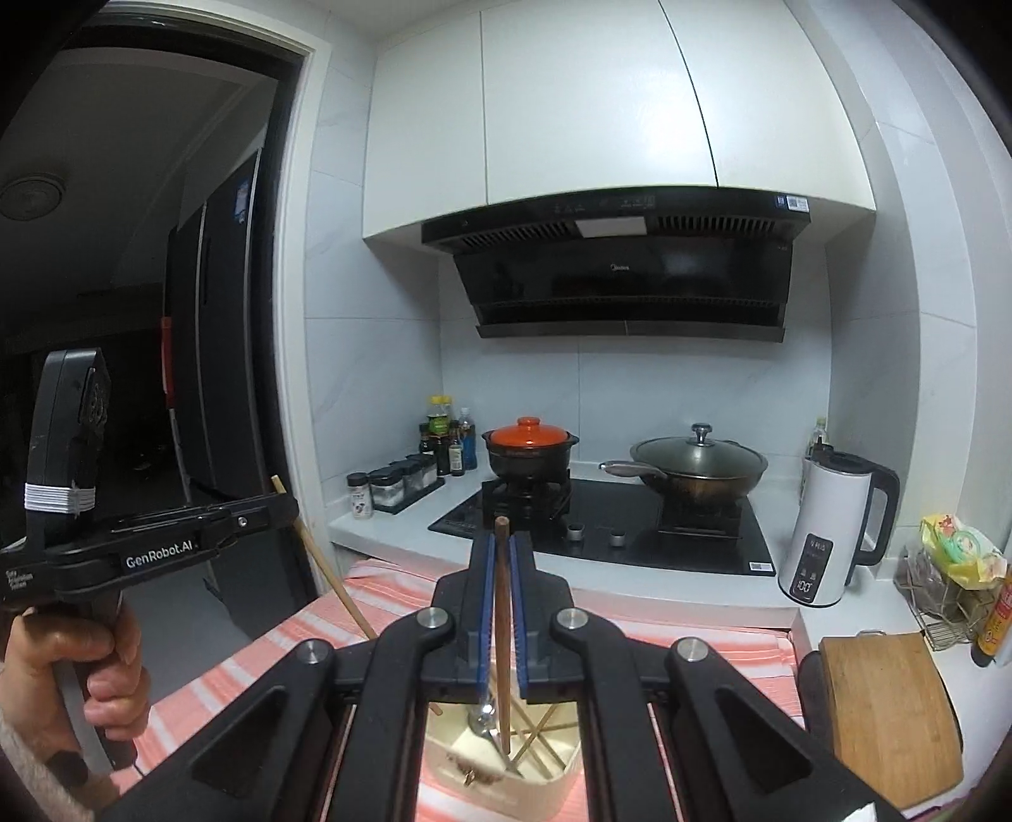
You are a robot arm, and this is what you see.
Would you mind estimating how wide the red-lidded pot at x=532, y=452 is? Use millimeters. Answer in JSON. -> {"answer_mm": 200}
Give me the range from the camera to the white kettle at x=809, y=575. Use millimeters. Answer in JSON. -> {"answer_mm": 452}
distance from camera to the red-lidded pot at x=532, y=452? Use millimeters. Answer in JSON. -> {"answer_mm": 891}
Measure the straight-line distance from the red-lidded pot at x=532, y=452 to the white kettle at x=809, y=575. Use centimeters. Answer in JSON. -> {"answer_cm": 64.3}
